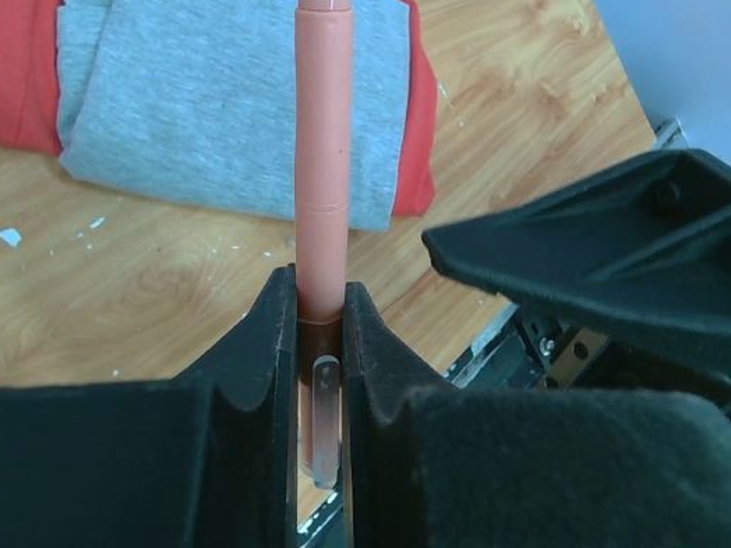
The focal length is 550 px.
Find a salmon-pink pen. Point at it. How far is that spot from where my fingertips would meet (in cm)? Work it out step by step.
Where the fingertips would meet: pixel (322, 286), depth ≈ 14.9 cm
Salmon-pink pen: pixel (324, 17), depth ≈ 9.3 cm
Ahead = object depth − fingertip depth = 9.3 − 14.9 = -5.6 cm
Right of the fingertips ≈ 0.1 cm
Down from the fingertips ≈ -5.3 cm
Total distance = √(ahead² + right² + down²) = √((-5.6)² + 0.1² + (-5.3)²) = 7.7 cm
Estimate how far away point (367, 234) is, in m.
0.381
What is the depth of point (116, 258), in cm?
28.9
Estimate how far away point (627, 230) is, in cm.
13.3
